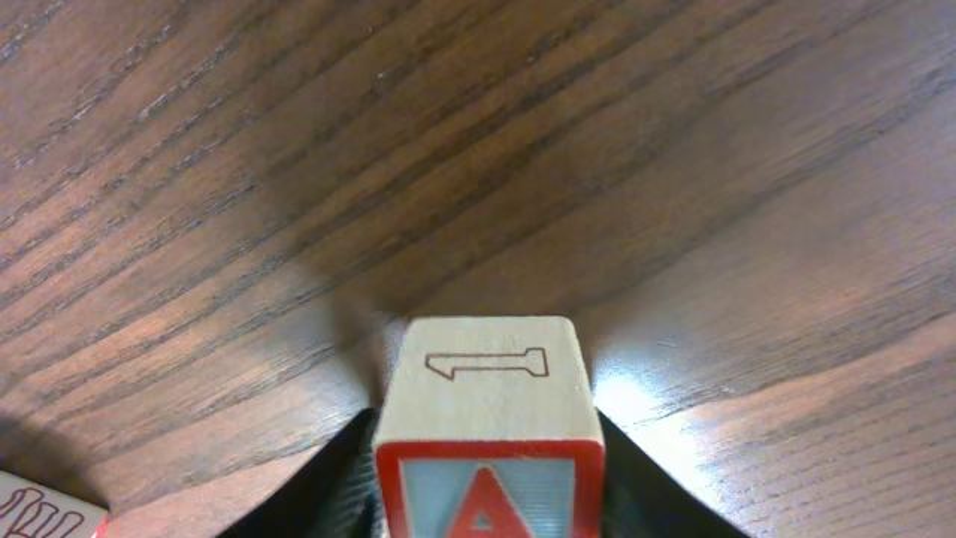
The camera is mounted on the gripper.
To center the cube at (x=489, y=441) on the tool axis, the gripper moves 0.2 cm to the right and 2.4 cm up.
